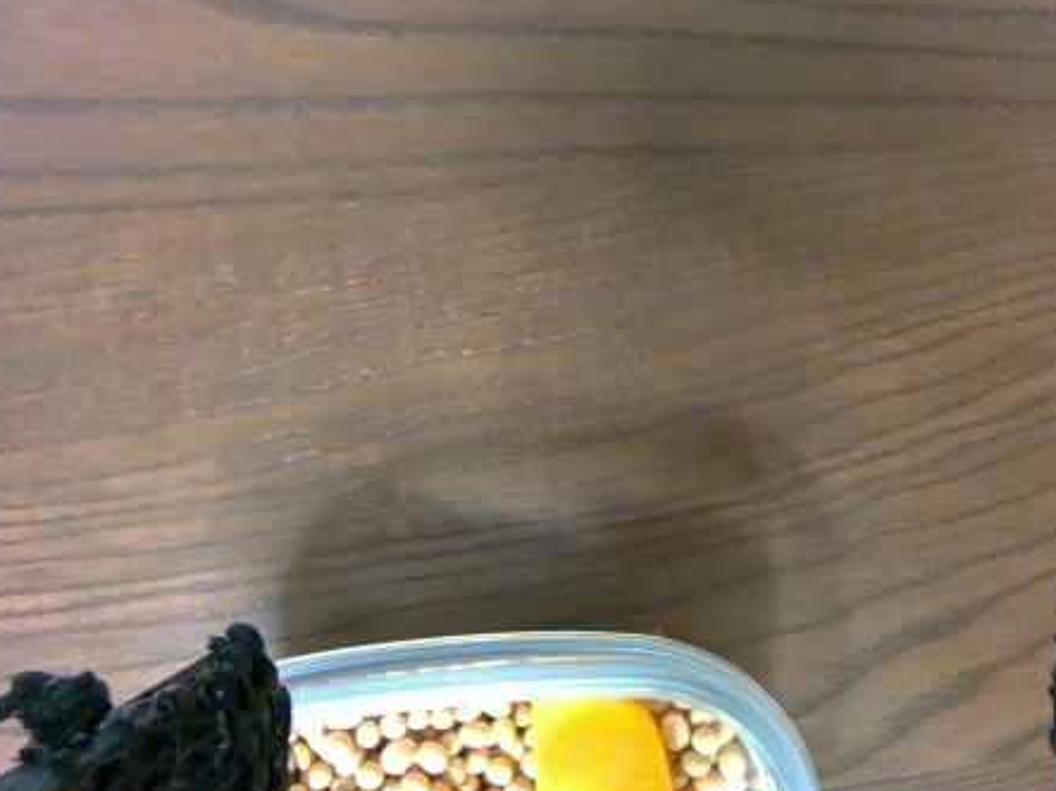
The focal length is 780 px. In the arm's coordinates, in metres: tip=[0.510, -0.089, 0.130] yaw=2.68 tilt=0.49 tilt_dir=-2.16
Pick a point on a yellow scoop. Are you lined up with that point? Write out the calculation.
Yellow scoop: at (601, 763)
Spot straight below the gripper: (616, 553)
Gap right in the picture ≈ -0.005 m
Gap up in the picture ≈ -0.038 m
Picture right, in the arm's axes = (cos(yaw), sin(yaw)) = (cos(2.68), sin(2.68)) = (-0.895, 0.445)
Picture up, in the arm's axes = (-sin(yaw), cos(yaw)) = (-0.445, -0.895)
Move = gap right × picture right + gap up × picture up = -0.005 × (-0.895, 0.445) + (-0.038) × (-0.445, -0.895) = (0.021, 0.032) m
Goal = tip + move = (0.510, -0.089) + (0.021, 0.032) = (0.531, -0.057) m
Distance to move = √(0.021² + 0.032²) = 0.038 m
Lined up (within 0.02 m)? 0.038 ≥ 0.02, so no
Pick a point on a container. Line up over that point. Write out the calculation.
Container: at (528, 665)
Spot straight below the gripper: (616, 553)
Gap right in the picture ≈ -0.020 m
Gap up in the picture ≈ -0.014 m
Picture right, in the arm's axes = (cos(yaw), sin(yaw)) = (cos(2.68), sin(2.68)) = (-0.895, 0.445)
Picture up, in the arm's axes = (-sin(yaw), cos(yaw)) = (-0.445, -0.895)
Move = gap right × picture right + gap up × picture up = -0.020 × (-0.895, 0.445) + (-0.014) × (-0.445, -0.895) = (0.024, 0.004) m
Goal = tip + move = (0.510, -0.089) + (0.024, 0.004) = (0.534, -0.085) m
Distance to move = √(0.024² + 0.004²) = 0.024 m
Lined up to begin with (within 0.02 m)? 0.024 ≥ 0.02, so no
